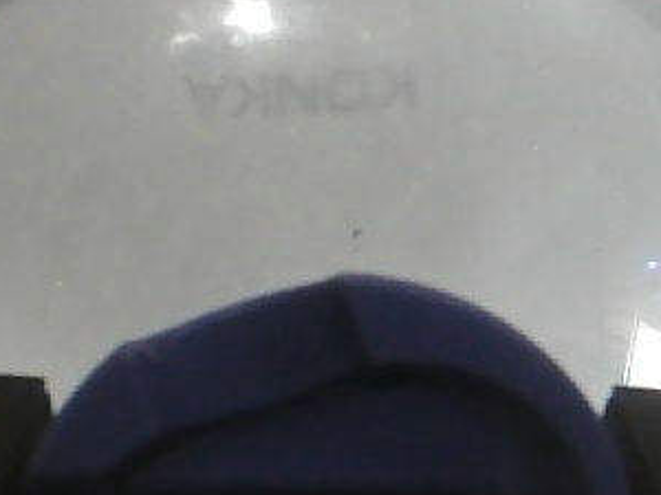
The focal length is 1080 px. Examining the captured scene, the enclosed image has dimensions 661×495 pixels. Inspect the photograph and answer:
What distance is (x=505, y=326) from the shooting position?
3.74 inches

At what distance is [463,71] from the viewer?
0.512 feet

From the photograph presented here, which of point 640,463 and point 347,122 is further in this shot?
point 347,122

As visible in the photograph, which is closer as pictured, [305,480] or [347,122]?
[305,480]

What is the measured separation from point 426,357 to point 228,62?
7.5 centimetres

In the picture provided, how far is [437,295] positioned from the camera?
0.308 feet

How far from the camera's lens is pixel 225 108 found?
15.7 centimetres

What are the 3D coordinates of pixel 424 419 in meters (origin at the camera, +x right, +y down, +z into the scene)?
(0.008, 0.015, 0.094)

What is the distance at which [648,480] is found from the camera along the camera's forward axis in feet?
0.325

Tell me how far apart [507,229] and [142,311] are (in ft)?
0.184

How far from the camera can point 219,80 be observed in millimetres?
156

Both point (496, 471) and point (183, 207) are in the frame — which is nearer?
point (496, 471)

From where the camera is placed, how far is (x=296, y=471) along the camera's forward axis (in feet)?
0.308

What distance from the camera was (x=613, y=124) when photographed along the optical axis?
159mm

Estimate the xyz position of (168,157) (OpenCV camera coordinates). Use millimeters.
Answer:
(-24, -13, 158)

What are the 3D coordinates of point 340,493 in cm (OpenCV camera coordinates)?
(0.1, 2.1, 9.4)

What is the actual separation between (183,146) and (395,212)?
1.28 inches

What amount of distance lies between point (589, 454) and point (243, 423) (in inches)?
1.19

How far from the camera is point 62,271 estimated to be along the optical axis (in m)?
0.162

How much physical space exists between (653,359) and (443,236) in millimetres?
38
